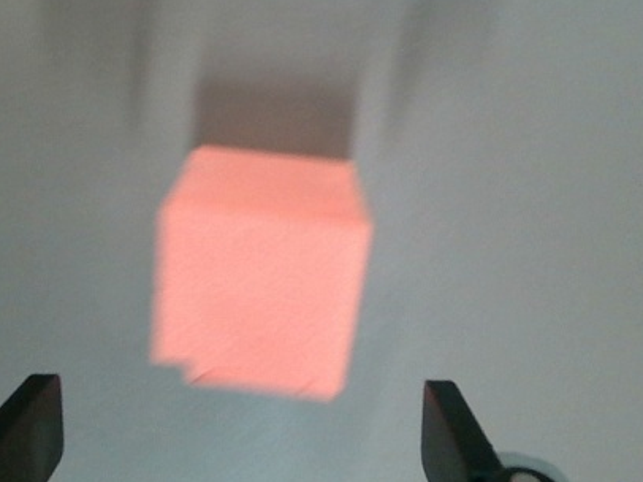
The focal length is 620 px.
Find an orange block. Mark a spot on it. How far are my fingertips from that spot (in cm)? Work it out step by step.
Where the fingertips would meet: pixel (243, 412), depth ≈ 16.4 cm
Orange block: pixel (265, 235), depth ≈ 17.9 cm
Forward = object depth − fingertip depth = 17.9 − 16.4 = 1.5 cm
Right of the fingertips ≈ 0.5 cm
Down from the fingertips ≈ -4.6 cm
Straight-line distance = √(forward² + right² + down²) = √(1.5² + 0.5² + (-4.6)²) = 4.9 cm
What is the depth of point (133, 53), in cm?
22.6
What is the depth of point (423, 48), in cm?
22.2
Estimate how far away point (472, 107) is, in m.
0.228
